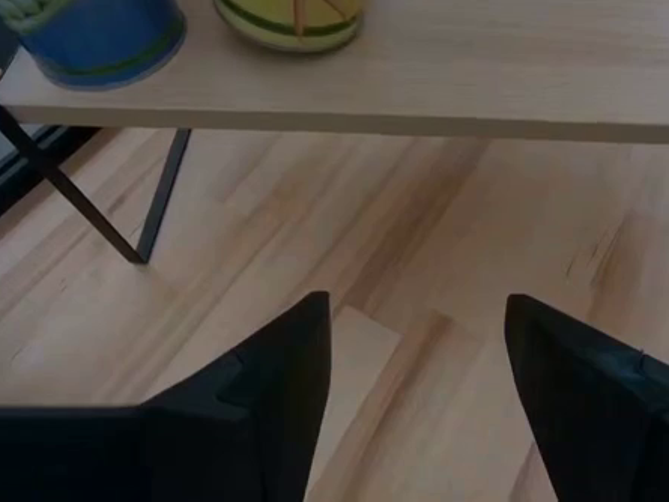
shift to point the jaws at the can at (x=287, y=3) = 47 mm to the left, then 76 mm up.
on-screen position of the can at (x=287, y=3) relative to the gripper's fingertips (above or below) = Above.
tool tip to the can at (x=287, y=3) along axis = 110 mm.
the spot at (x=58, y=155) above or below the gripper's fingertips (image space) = Above.
